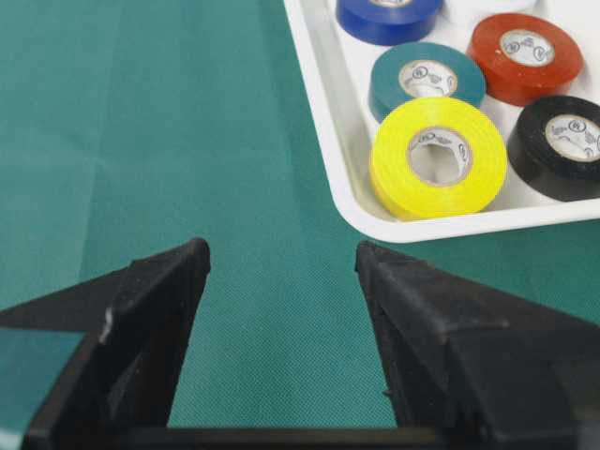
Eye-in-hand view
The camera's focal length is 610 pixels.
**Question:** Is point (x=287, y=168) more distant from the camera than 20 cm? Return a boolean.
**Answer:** True

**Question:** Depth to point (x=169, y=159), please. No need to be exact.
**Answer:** About 37 cm

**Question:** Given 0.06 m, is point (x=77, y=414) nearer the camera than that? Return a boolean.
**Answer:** False

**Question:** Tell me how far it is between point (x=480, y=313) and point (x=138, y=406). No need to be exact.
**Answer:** About 7 cm

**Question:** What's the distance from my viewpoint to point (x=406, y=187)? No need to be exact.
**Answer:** About 33 cm

